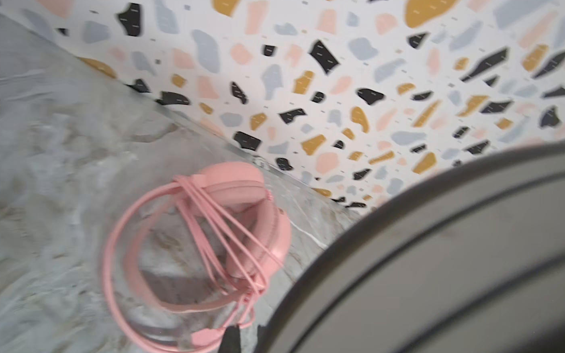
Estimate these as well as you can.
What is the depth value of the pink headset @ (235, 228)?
That's 30.3 centimeters.

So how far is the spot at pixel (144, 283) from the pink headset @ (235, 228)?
That's roughly 10.9 centimeters.

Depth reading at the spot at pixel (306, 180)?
62.7 centimeters.

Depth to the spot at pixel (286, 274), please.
43.3 centimeters, roughly.

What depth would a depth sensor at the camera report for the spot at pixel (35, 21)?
I'd say 32.2 centimeters.

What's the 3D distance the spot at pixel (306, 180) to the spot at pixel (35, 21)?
It's about 51.5 centimeters.

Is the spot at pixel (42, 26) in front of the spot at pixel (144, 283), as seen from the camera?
No.

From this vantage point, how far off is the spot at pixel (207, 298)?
I'd say 32.0 centimeters.

